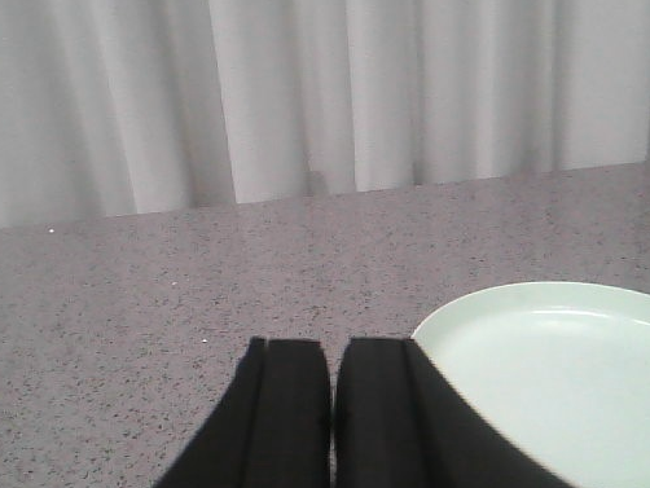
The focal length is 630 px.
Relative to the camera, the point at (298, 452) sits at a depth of 8.2 cm.
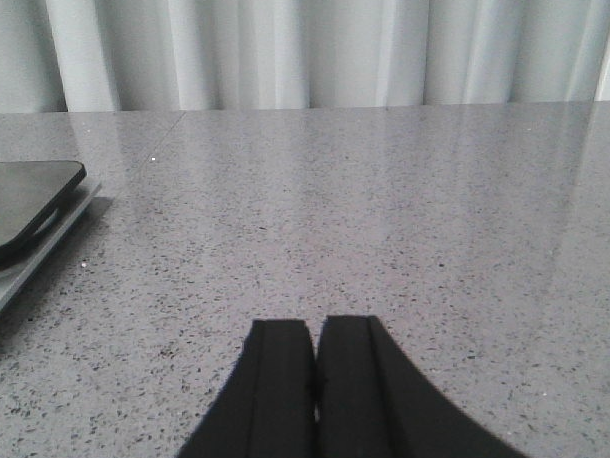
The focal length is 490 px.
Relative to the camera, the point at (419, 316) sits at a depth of 26.5 cm.
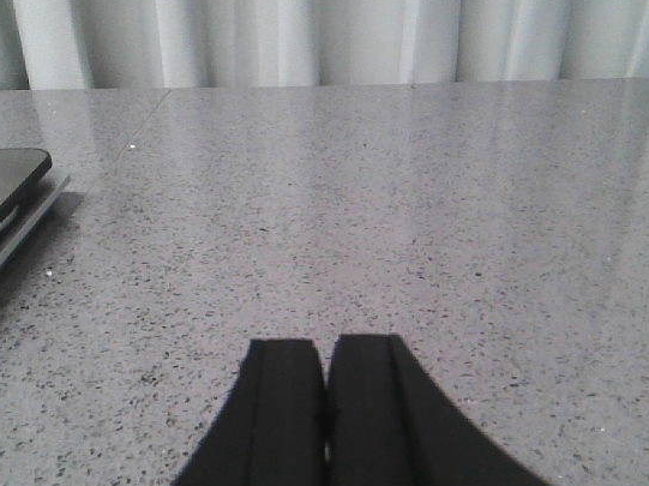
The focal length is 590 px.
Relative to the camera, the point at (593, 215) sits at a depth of 37.1 cm.
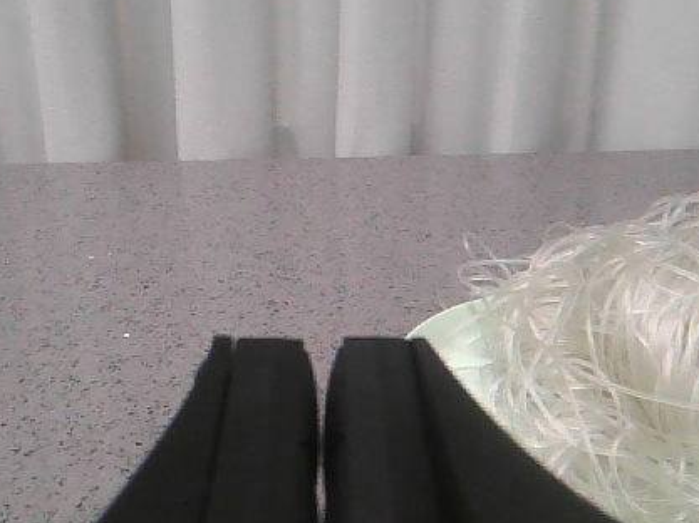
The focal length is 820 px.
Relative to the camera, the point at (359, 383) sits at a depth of 10.4 cm.
